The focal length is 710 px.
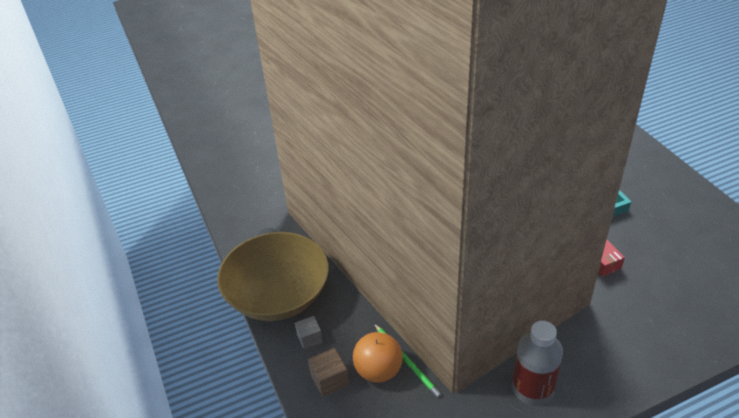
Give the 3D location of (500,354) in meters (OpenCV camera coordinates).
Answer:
(0.178, 0.198, 0.965)

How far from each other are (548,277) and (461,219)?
0.796ft

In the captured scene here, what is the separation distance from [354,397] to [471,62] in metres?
0.526

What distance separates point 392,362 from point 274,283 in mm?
260

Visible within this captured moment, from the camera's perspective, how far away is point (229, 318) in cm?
217.7

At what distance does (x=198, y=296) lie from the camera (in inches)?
88.45

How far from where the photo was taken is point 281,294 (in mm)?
1087

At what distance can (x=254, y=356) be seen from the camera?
2.069 metres

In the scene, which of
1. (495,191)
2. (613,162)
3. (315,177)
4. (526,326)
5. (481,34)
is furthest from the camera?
(315,177)

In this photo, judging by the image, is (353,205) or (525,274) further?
(353,205)

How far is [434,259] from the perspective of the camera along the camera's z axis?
2.702 feet

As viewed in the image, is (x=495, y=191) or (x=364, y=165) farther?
(x=364, y=165)

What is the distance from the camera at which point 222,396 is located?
1976 mm

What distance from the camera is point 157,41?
1.682 metres

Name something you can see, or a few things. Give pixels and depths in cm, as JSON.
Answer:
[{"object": "cube", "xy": [308, 333], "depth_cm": 100.1}, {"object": "pen", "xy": [416, 370], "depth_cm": 97.2}, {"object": "bowl", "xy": [273, 275], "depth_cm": 111.5}, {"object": "bottle", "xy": [537, 364], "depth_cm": 87.4}]

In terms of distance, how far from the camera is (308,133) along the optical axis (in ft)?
3.238

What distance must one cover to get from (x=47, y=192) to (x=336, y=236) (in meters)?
0.439

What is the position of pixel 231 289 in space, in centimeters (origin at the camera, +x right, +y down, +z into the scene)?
(-20.7, 12.1, 106.8)
